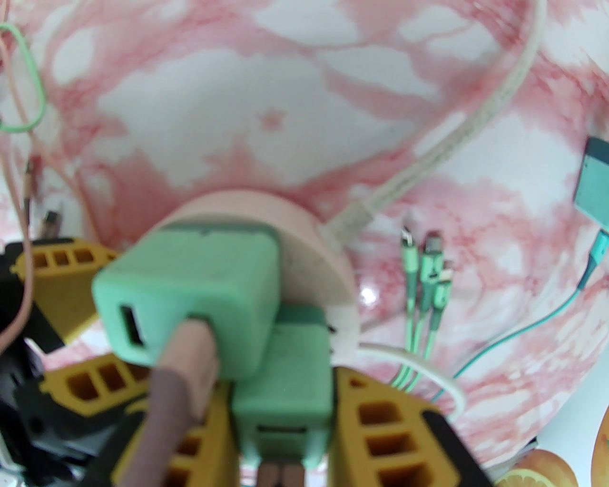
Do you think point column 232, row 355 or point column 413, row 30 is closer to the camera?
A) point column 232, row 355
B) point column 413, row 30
A)
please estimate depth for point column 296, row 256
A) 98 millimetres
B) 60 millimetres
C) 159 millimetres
A)
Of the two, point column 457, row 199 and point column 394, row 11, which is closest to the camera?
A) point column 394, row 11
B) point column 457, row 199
A)
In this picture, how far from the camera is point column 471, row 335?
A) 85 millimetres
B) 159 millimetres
B)
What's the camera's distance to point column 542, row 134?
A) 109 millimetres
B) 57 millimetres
A)
